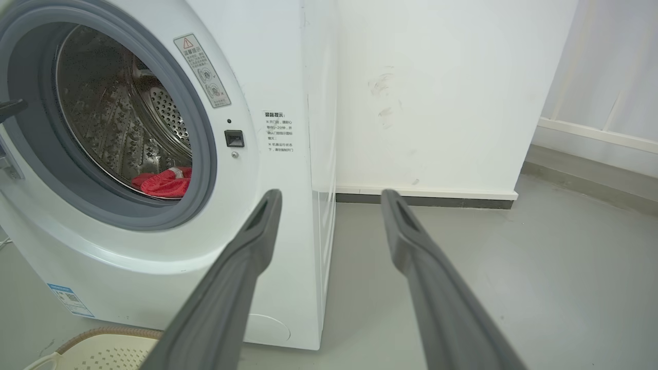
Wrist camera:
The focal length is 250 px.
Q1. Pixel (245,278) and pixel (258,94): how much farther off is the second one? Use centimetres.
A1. 20.1

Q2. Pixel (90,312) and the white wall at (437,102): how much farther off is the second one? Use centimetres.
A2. 26.6

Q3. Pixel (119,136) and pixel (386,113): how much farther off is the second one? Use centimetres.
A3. 22.2

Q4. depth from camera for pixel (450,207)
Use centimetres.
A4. 99.8

